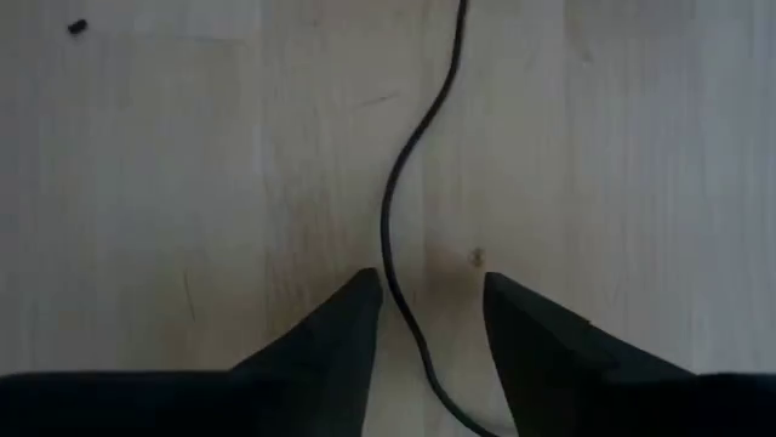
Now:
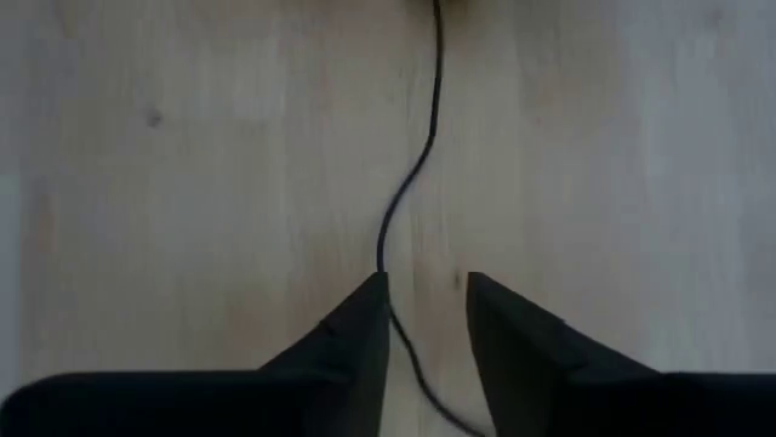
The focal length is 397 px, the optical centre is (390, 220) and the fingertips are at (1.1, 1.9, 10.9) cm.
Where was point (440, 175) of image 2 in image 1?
[461, 120]
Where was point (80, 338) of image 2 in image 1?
out of view
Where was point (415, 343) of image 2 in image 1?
[426, 338]
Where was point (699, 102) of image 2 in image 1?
out of view
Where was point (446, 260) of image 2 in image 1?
[464, 232]
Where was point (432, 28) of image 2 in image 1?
out of view
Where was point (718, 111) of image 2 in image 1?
out of view
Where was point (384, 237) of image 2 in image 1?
[389, 205]
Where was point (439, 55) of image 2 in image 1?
out of view
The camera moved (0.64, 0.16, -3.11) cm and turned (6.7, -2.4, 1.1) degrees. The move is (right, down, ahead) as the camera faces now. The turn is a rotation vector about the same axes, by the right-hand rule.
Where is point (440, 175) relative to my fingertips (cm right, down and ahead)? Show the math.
In image 1: (461, 120)
Lens distortion: small
Corrected for the turn = (461, 120) rotated by (-6.7, 2.4, -1.1) degrees = (475, 166)
Disparity in x = 475 - 440 = 35 px
Pixels from centre = 475 - 390 = 85 px
Depth = (focal length * move right - pixels from centre * move ahead) / disparity = (397 * 0.64 - 85 * (-3.11)) / 35 = (254.08 - (-264.35)) / 35 = 518.43 / 35 = 14.8 cm
Right of the camera = (x - centre x) * depth / focal length = (440 - 390) * 14.8 / 397 = 1.9 cm
Down from the camera = (y - centre y) * depth / focal length = (175 - 220) * 14.8 / 397 = -1.7 cm
From the fingertips = (right, down, depth) - fingertips = (1.9, -1.7, 14.8) - (1.1, 1.9, 10.9) = (0.8, -3.6, 3.9) cm
Between the fingers? no
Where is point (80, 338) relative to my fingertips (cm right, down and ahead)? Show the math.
In image 1: out of view, so can't triangulate
Estimated depth ~ 12.6 cm
Right of the camera ~ -10.0 cm
Down from the camera ~ 3.8 cm
From the fingertips = (right, down, depth) - fingertips = (-10.0, 3.8, 12.6) - (1.1, 1.9, 10.9) = (-11.1, 1.9, 1.7) cm
Between the fingers? no
